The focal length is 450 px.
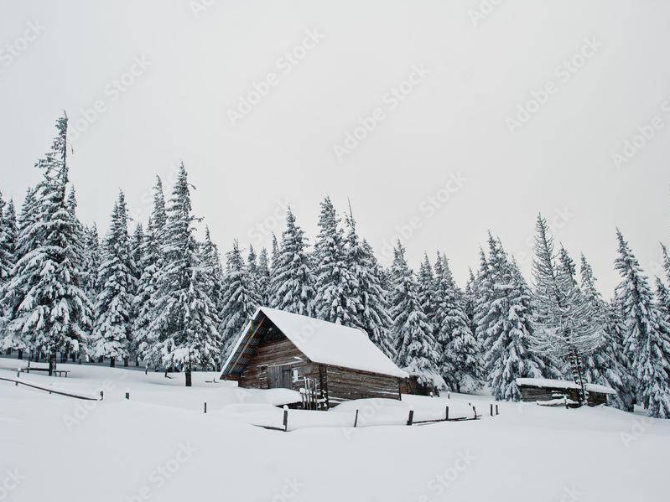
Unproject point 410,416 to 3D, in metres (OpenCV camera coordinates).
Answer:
(3.28, 7.19, 19.66)

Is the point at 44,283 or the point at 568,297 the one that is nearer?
the point at 44,283

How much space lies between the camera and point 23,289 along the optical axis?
30.8 meters

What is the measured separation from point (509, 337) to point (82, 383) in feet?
110

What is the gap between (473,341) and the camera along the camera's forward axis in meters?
44.2

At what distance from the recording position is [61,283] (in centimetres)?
3102

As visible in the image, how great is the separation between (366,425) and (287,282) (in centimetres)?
2454

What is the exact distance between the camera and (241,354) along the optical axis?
1187 inches

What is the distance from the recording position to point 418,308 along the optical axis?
4293 centimetres

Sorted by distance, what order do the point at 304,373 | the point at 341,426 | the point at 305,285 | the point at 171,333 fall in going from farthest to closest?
1. the point at 305,285
2. the point at 171,333
3. the point at 304,373
4. the point at 341,426

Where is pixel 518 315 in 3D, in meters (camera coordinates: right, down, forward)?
(16.12, 5.66, 39.77)

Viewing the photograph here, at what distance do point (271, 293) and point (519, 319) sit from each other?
2409cm

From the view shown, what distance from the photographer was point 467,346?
44.7 m

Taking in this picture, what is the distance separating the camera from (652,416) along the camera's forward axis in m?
36.2

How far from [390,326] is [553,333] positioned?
13927 mm

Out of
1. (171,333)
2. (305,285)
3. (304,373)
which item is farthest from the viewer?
(305,285)

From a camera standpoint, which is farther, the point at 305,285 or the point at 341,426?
the point at 305,285

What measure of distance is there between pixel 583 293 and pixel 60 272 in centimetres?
4462

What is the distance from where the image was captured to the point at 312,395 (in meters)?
25.4

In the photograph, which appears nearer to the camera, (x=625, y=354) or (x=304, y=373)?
(x=304, y=373)

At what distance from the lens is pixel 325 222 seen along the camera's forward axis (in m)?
43.1

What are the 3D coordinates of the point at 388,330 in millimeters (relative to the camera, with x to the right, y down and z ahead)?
(4897, 7288, 41162)

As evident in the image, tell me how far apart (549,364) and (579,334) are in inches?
150
